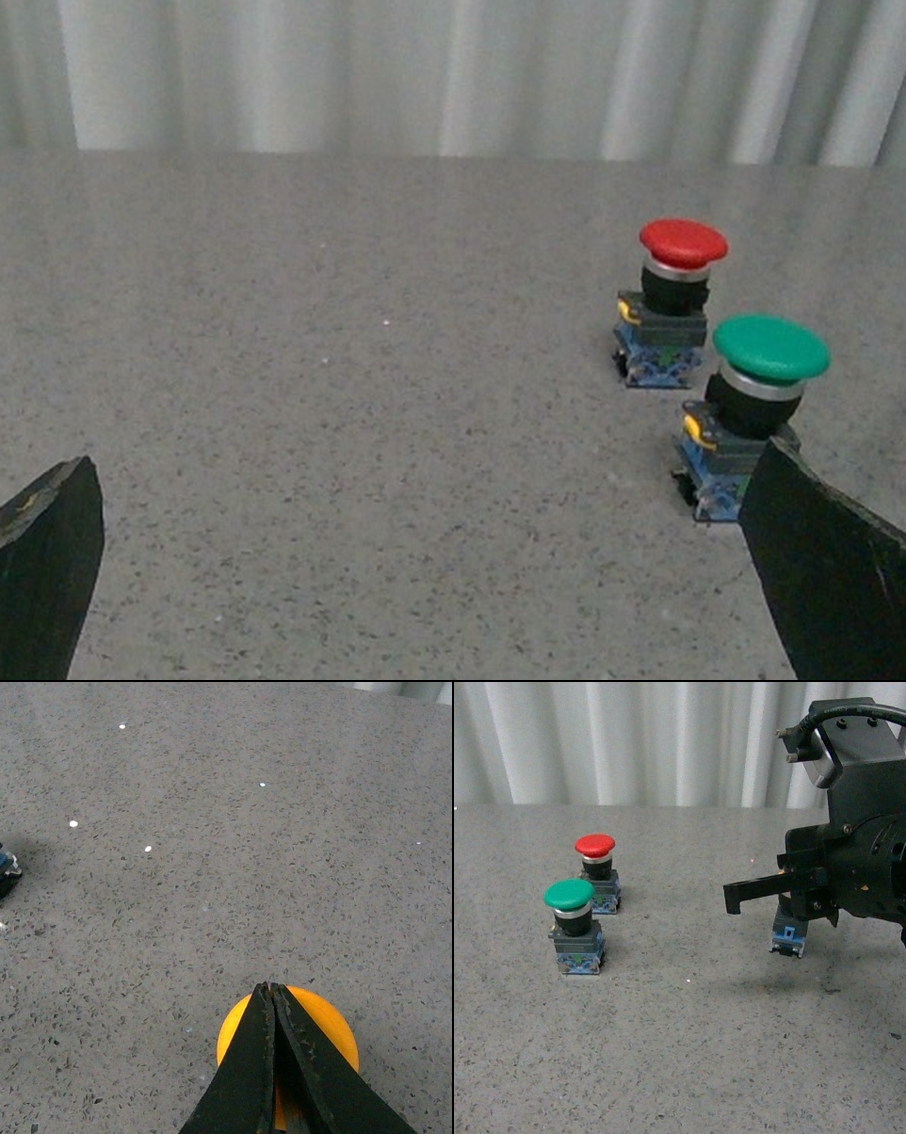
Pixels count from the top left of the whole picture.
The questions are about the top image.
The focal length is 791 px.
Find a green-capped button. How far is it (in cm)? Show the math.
Position in the image: (772, 351)
Edge pixels: (717, 349), (827, 349)
Size in the image = 827 − 717 = 110 px
True size ≈ 3.7 cm
Distance = focal length × true size ÷ size in the image = 791 × 3.7 ÷ 110 = 26.6 cm
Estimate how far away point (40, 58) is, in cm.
67.2
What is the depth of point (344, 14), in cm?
64.4
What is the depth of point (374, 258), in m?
0.502
